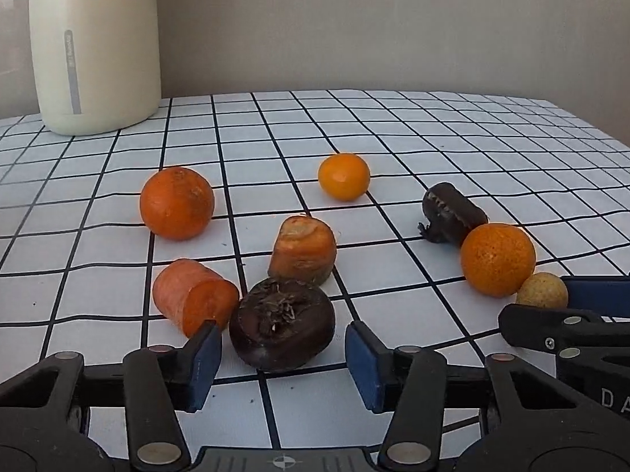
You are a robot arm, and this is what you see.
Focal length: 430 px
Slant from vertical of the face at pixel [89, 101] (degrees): 1
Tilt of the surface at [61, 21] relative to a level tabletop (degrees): 81
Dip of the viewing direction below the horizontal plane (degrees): 34
